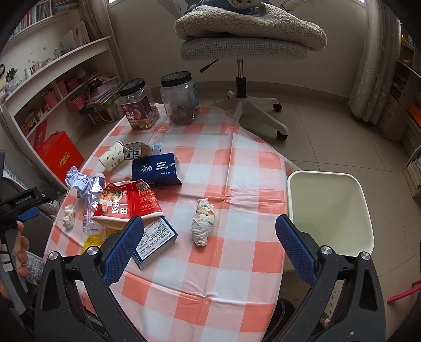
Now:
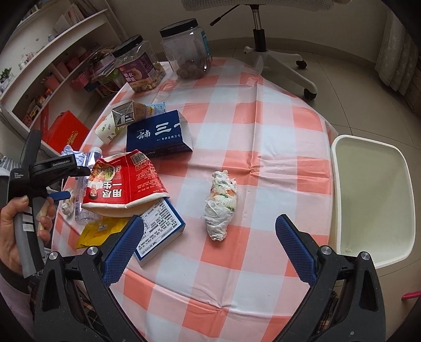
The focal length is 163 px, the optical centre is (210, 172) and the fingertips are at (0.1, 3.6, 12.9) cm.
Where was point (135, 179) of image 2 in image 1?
[139, 202]
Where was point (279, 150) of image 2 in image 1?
[245, 185]
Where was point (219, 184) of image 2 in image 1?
[202, 207]
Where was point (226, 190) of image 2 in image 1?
[207, 211]
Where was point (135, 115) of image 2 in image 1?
[142, 153]
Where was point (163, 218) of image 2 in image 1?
[161, 231]
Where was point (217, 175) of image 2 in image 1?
[201, 201]
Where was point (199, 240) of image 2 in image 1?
[187, 247]
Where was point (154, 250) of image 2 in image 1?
[153, 254]
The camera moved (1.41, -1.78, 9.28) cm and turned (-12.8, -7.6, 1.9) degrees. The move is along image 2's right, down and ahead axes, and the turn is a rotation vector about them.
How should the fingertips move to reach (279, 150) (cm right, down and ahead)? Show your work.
In image 1: (245, 185)
Lens distortion: too large to triangulate
Estimated depth ≈ 22.8 cm
Right of the camera ≈ 10.3 cm
Down from the camera ≈ -3.2 cm
From the fingertips = (right, down, depth) - fingertips = (10.3, -3.2, 22.8) - (0.1, 3.6, 12.9) = (10.2, -6.8, 9.9) cm
If I closed now, would that point be between the fingertips? no
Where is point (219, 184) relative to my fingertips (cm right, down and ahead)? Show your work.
In image 1: (202, 207)
Lens distortion: small
Corrected for the turn = (202, 207) rotated by (12.8, 7.6, -1.9) degrees = (224, 170)
Disparity in y = 170 - 184 = -14 px
Pixels from centre = 170 - 172 = -2 px
Depth = (focal length * move down - pixels from centre * move ahead) / disparity = (163 * (-1.78) - (-2) * 9.28) / (-14) = (-290.14 - (-18.56)) / (-14) = -271.58 / (-14) = 19.4 cm
Right of the camera = (x - centre x) * depth / focal length = (219 - 210) * 19.4 / 163 = 1.1 cm
Down from the camera = (y - centre y) * depth / focal length = (184 - 172) * 19.4 / 163 = 1.4 cm
From the fingertips = (right, down, depth) - fingertips = (1.1, 1.4, 19.4) - (0.1, 3.6, 12.9) = (1.0, -2.2, 6.5) cm
If I closed now, would that point be between the fingertips? no
